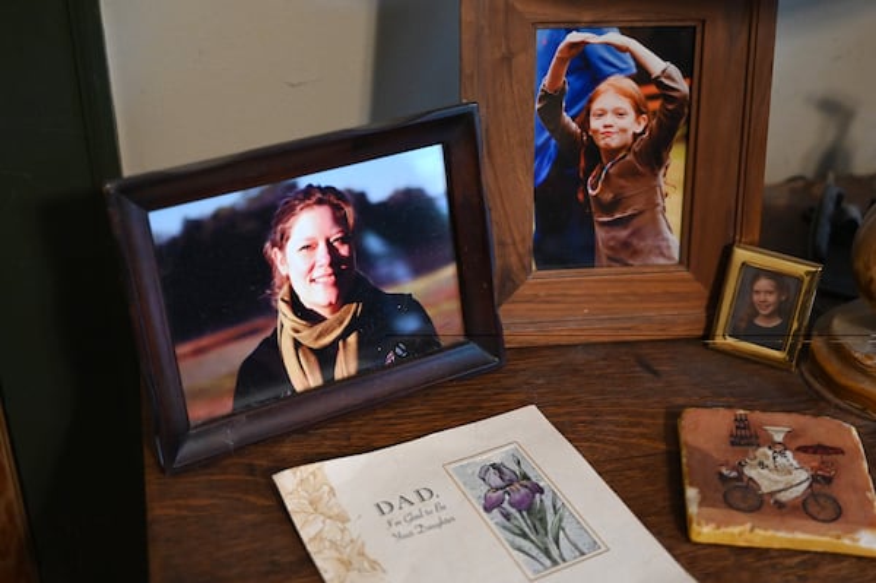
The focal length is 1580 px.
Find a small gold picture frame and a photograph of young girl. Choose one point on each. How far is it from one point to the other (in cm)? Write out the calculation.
Small gold picture frame: pixel (765, 306), depth ≈ 91.1 cm
Photograph of young girl: pixel (609, 143), depth ≈ 89.1 cm
Gap in the image plane ≈ 13.0 cm
Depth gap = 91.1 - 89.1 = 2.0 cm
Total distance = √(gap in the image plane² + depth gap²) = √(13.0² + 2.0²) = 13.2 cm
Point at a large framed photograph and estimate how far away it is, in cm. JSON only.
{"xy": [308, 279], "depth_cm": 84.1}
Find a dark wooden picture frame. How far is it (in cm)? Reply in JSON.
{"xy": [266, 177], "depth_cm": 81.8}
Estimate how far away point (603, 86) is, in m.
0.883
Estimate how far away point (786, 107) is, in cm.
102.3
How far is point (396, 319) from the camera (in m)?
0.867
